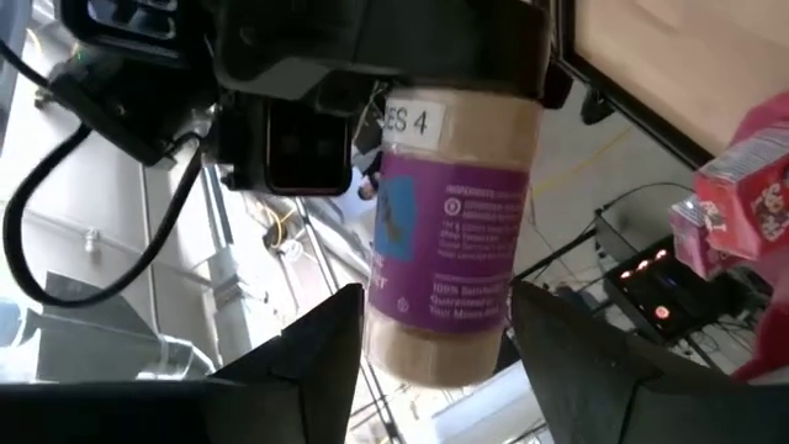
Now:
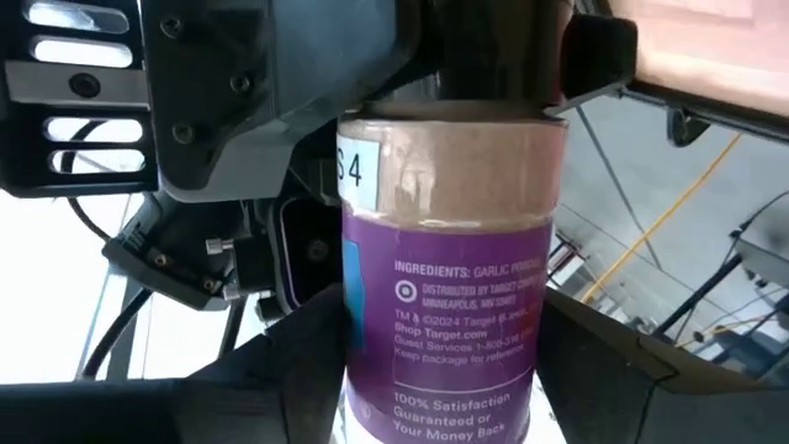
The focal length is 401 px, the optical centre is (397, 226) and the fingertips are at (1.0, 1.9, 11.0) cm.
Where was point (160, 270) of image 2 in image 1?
[116, 119]
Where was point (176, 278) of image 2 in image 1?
[131, 130]
